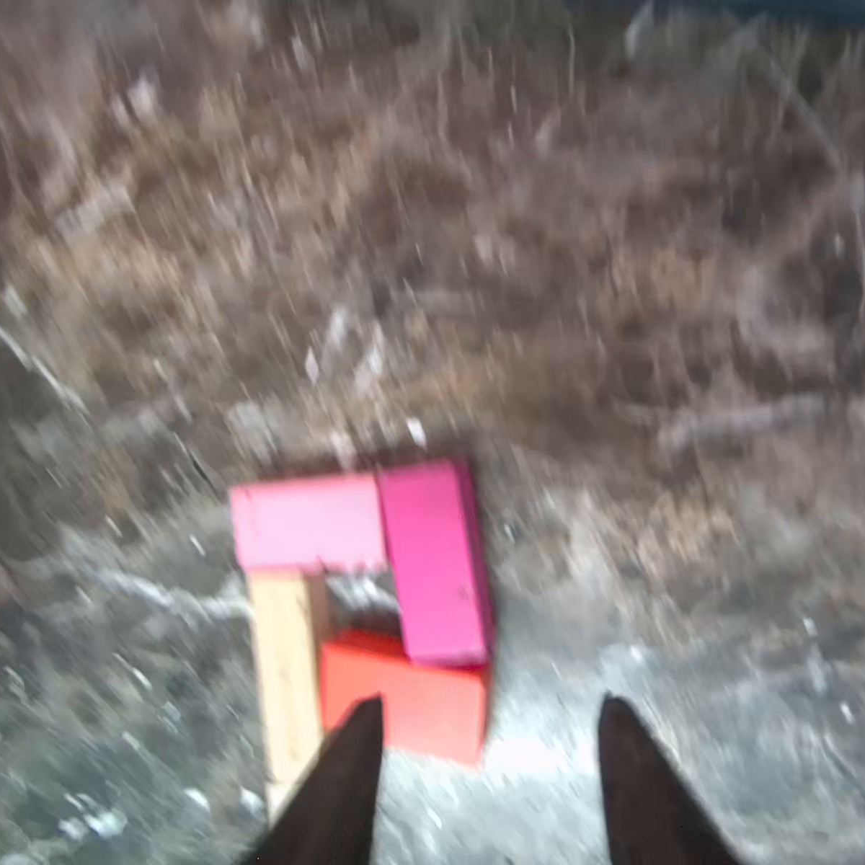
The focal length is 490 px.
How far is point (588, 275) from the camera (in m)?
0.160
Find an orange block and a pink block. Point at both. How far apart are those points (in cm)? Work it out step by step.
Orange block: at (432, 701), depth ~ 16.4 cm
Pink block: at (427, 494), depth ~ 16.2 cm
Difference across the image ~ 6.5 cm
Depth difference = 16.4 - 16.2 = 0.2 cm
Straight-line distance = sqrt(difference across the image**2 + depth difference**2) = sqrt(6.5**2 + 0.2**2) = 6.5 cm
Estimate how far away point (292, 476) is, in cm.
19.2
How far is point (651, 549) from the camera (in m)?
0.159
